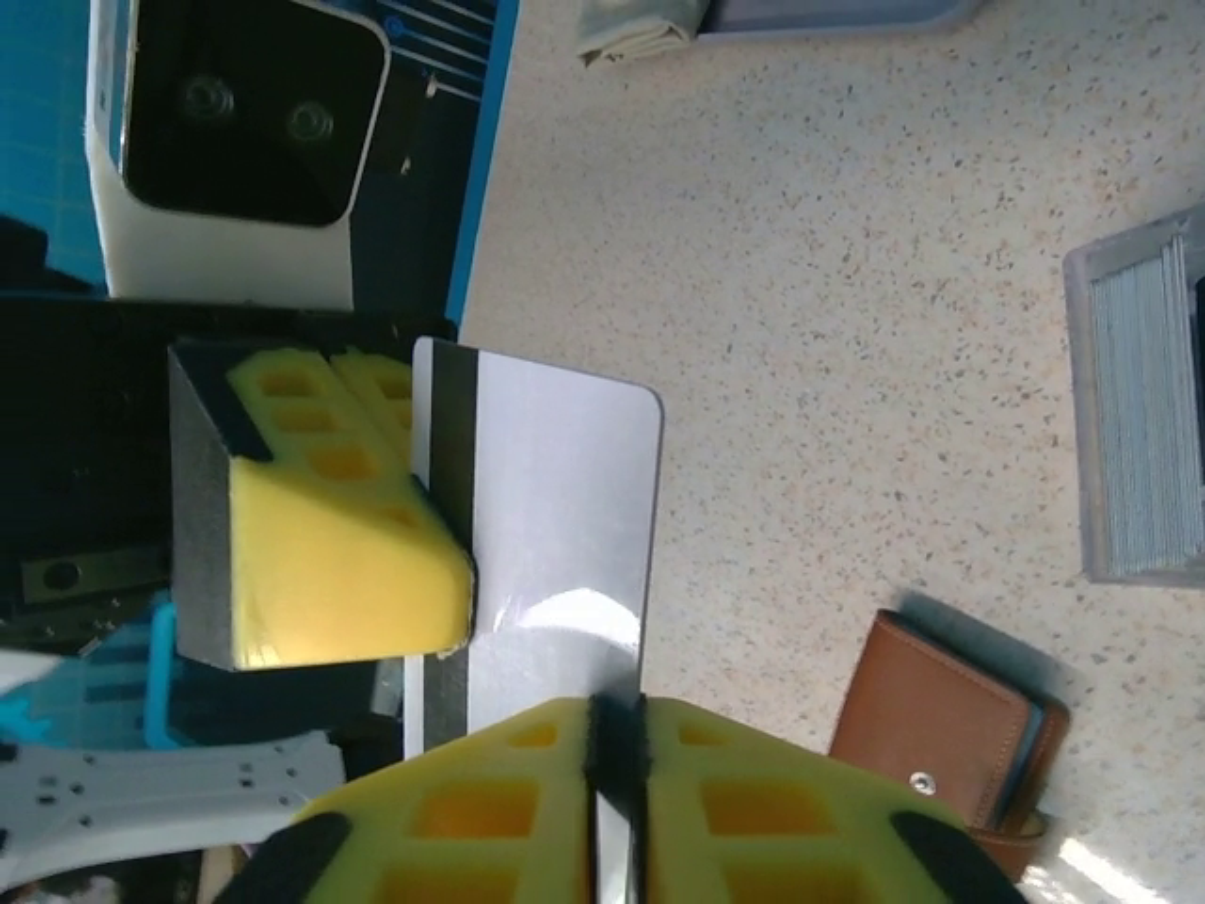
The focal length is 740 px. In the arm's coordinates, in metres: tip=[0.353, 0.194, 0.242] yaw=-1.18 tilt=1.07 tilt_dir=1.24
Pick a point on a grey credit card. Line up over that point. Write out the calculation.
Grey credit card: at (556, 509)
Where the gripper would land: right of the picture
Error right in the picture ≈ 0.000 m
Error up in the picture ≈ 0.028 m
Picture right, in the arm's axes = (cos(yaw), sin(yaw)) = (cos(-1.18), sin(-1.18)) = (0.381, -0.925)
Picture up, in the arm's axes = (-sin(yaw), cos(yaw)) = (0.925, 0.381)
Move = error right × picture right + error up × picture up = 0.000 × (0.381, -0.925) + 0.028 × (0.925, 0.381) = (0.026, 0.011) m
Goal = tip + move = (0.353, 0.194) + (0.026, 0.011) = (0.379, 0.205) m
Distance to move = √(0.026² + 0.011²) = 0.028 m
Lined up before the move (within 0.02 m)? 0.028 ≥ 0.02, so no
